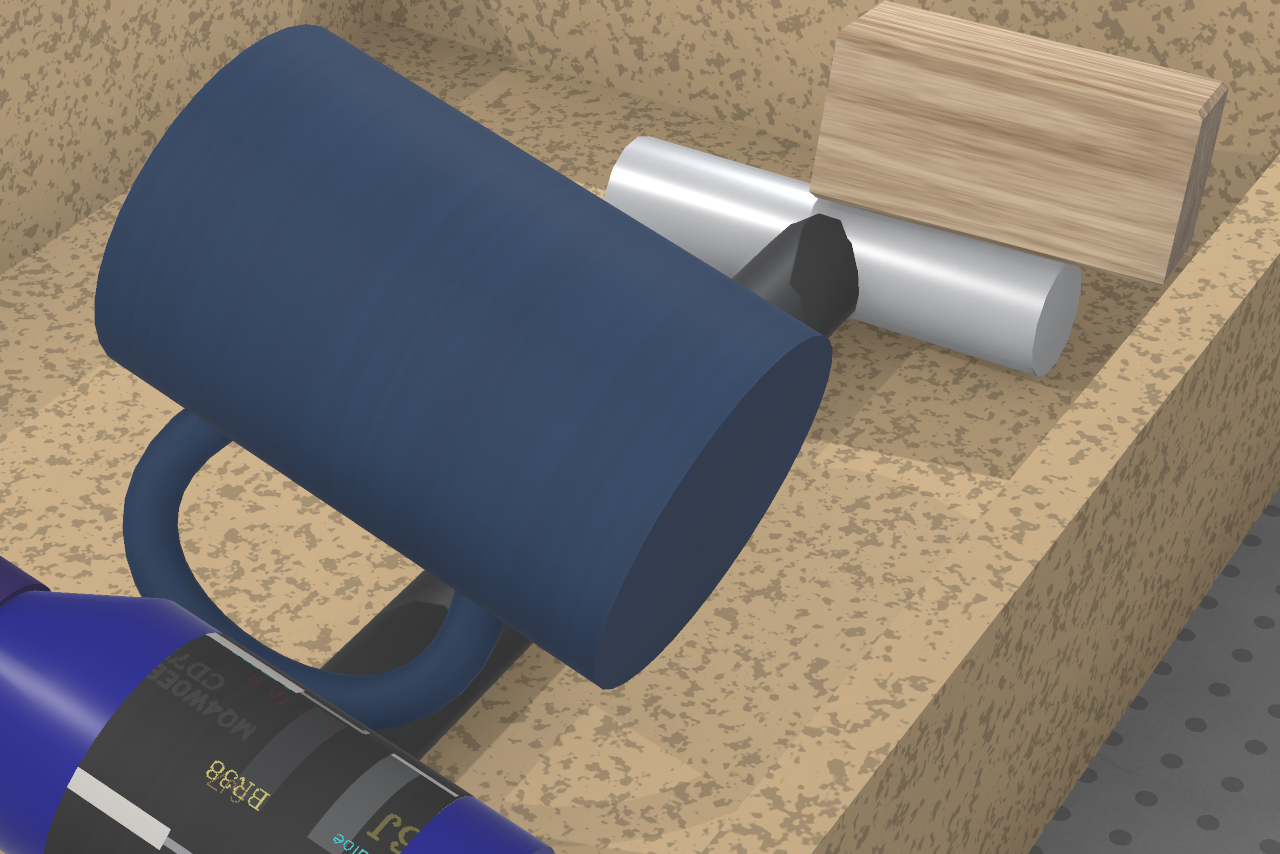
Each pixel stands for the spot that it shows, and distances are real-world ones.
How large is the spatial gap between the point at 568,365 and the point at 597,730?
0.333 ft

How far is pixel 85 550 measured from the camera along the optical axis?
22.08 inches

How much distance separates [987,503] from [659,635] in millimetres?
119

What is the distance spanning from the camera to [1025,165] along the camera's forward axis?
60.0 cm

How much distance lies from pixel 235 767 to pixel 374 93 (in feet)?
0.398

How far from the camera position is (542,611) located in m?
0.451

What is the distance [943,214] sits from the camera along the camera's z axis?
0.610 meters

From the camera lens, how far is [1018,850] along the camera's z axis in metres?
0.489

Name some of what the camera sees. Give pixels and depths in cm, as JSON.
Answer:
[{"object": "mug", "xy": [444, 368], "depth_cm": 44.5}]

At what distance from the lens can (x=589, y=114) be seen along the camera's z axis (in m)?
0.714

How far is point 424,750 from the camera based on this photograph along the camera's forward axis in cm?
49.8

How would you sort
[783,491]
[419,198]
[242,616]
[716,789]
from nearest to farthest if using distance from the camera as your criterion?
[419,198]
[716,789]
[242,616]
[783,491]

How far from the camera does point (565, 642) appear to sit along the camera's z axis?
1.487ft

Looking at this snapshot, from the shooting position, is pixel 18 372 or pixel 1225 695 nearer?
pixel 1225 695

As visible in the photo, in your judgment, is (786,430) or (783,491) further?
(783,491)

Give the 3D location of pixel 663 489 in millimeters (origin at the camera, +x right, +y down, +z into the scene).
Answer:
(4, 10, 434)

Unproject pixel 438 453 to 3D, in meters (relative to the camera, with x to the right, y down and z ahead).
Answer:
(-0.033, 0.004, 0.447)

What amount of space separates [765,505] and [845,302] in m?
0.125
